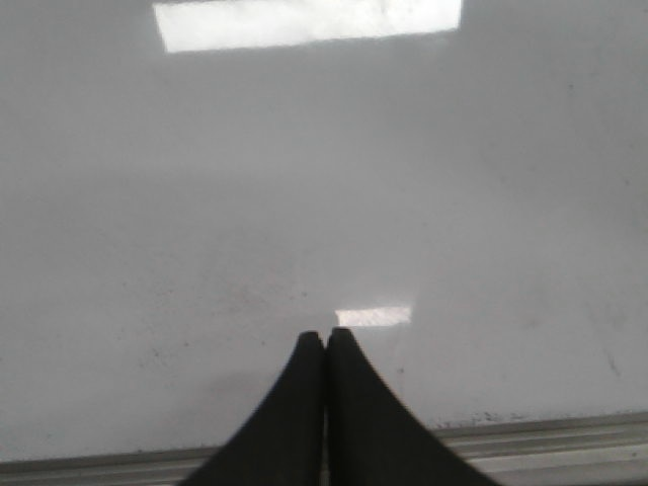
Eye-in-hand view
Q: Find the depth of pixel (323, 260). Measure in centimetres. Just the number.
A: 15.3
Q: Say the depth of pixel (353, 394). Measure in centimetres. Just the number.
A: 8.5
Q: What depth would a depth sensor at the camera report for pixel (623, 254)? Measure in centimetres. Just the number.
A: 15.5
Q: what depth is pixel (567, 166) at
Measure in centimetres. Just the number.
A: 16.0
